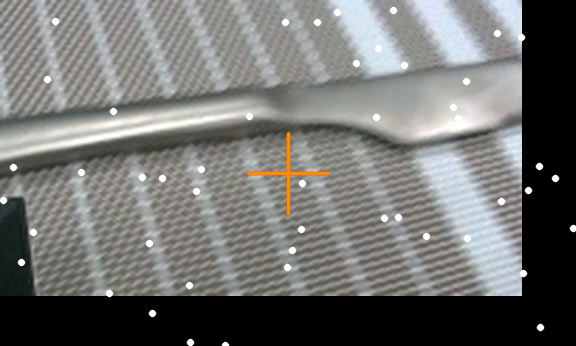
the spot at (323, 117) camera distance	14.2 cm
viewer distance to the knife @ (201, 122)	13.8 cm
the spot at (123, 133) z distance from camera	13.5 cm
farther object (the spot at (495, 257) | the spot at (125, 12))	the spot at (125, 12)
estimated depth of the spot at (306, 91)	14.5 cm
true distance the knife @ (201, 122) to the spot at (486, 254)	6.9 cm
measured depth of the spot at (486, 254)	13.0 cm
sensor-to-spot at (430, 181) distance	14.0 cm
